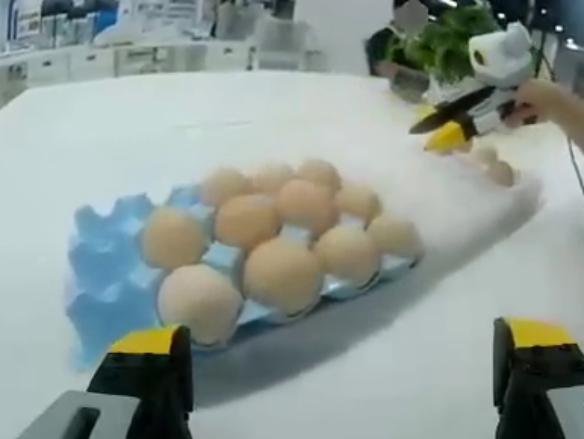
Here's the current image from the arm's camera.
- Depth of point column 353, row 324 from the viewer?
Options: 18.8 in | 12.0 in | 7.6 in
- 7.6 in
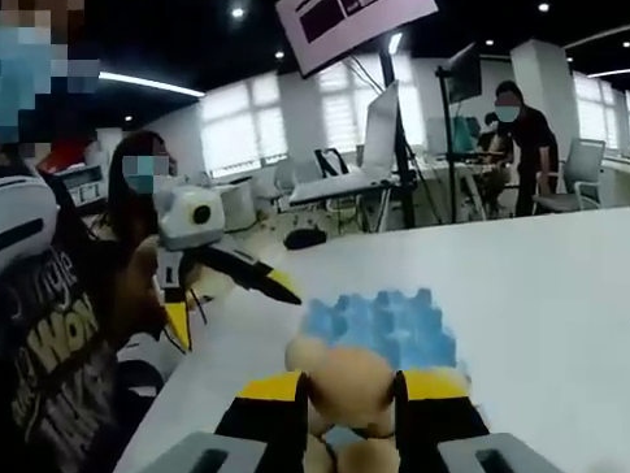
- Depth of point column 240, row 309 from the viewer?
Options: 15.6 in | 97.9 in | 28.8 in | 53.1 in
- 15.6 in
